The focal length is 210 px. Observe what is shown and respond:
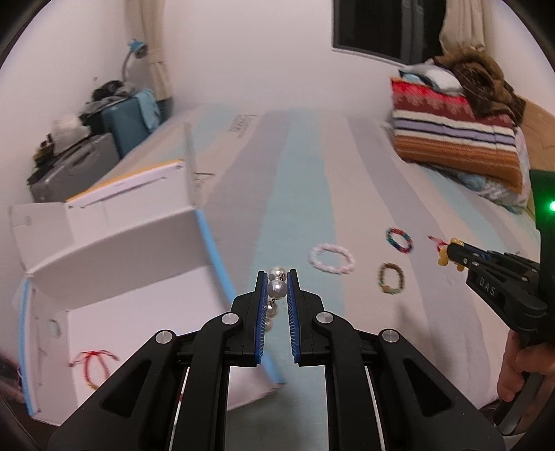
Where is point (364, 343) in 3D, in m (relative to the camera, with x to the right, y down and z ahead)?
(0.033, 0.043, 0.066)

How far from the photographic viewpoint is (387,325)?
26.4 centimetres

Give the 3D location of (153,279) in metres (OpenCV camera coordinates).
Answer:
(-0.201, 0.084, 0.301)

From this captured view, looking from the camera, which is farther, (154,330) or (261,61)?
(261,61)

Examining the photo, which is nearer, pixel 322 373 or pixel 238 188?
pixel 322 373

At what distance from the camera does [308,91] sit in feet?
3.290

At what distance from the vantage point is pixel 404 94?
66.2cm

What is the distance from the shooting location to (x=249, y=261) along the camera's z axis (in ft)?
1.164

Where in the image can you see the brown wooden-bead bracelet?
(391, 278)

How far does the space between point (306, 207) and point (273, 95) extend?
2.956 ft

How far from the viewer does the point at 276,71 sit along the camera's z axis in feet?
3.102

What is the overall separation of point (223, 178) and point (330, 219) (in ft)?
1.050

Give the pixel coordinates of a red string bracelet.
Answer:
(94, 364)

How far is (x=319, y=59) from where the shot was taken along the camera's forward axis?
875 mm

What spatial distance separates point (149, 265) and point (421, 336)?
436mm

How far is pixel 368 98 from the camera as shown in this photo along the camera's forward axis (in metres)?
0.970

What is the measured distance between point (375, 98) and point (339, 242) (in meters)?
1.060

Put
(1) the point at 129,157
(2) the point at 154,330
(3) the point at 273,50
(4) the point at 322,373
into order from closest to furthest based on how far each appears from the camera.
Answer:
(4) the point at 322,373, (2) the point at 154,330, (1) the point at 129,157, (3) the point at 273,50

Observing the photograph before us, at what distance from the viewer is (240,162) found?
2.162ft
